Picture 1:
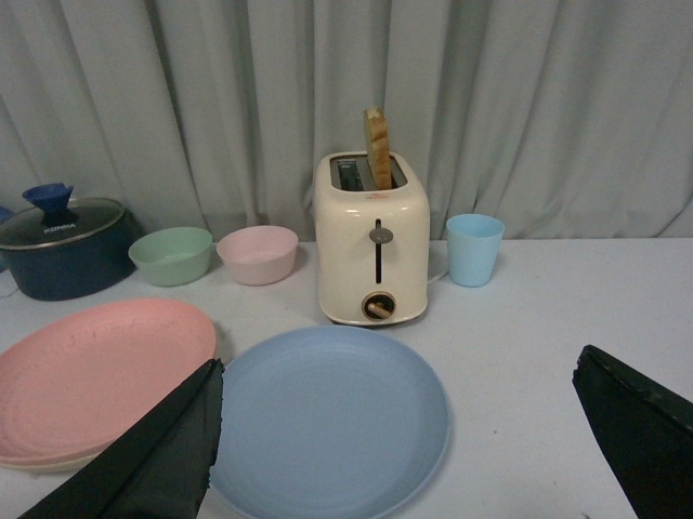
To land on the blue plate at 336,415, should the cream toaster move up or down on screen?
down

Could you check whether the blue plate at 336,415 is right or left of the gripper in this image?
left

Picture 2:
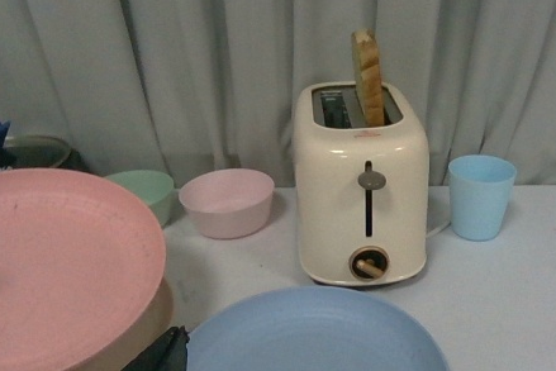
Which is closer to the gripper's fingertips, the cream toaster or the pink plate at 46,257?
the cream toaster

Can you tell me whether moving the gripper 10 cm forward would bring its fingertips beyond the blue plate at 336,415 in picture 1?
no

